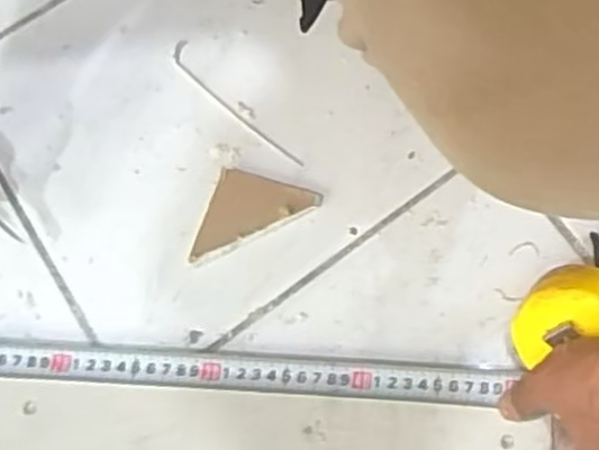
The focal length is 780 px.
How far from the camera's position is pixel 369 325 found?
53.6 cm

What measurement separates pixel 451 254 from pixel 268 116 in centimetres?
16.8

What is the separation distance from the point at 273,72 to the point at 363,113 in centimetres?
7.5

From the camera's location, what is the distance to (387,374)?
0.52 m

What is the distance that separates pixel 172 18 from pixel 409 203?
0.762 feet

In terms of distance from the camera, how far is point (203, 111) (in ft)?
1.94

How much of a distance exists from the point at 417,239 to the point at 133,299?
0.643 feet

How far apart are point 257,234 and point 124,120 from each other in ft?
0.45

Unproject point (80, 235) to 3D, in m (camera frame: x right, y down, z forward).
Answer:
(-0.147, 0.004, 0.589)

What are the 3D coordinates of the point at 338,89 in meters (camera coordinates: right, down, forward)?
(0.031, -0.101, 0.579)

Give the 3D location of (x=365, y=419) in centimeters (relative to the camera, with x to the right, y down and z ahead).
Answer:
(4.6, 12.0, 51.5)

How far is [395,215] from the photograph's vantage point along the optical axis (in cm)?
55.2

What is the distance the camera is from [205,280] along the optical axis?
565mm

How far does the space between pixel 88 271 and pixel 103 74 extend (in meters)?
0.15

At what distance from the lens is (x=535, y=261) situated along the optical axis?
0.53 metres

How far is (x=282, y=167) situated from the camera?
572mm

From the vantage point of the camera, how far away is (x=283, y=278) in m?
0.56

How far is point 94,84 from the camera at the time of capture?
0.61m
